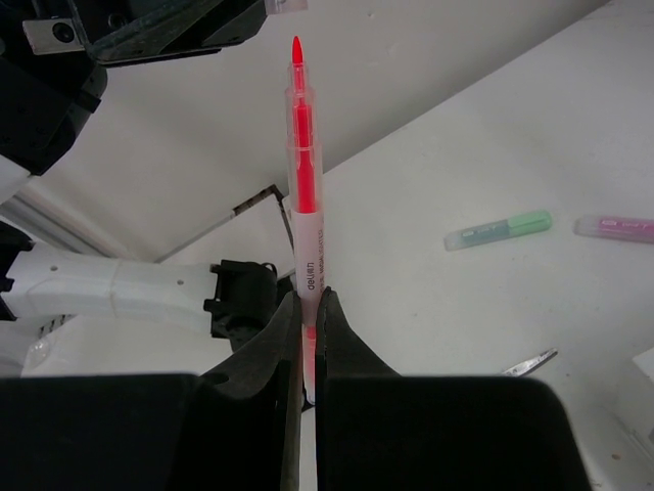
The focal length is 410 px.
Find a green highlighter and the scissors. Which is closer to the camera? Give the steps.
Green highlighter: at (532, 222), depth ≈ 45.6 cm
Scissors: at (525, 367), depth ≈ 38.9 cm
Comparison: 38.9 < 45.6
Closer: scissors
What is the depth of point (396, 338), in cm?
47.0
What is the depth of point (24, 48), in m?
0.21
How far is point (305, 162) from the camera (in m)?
0.11
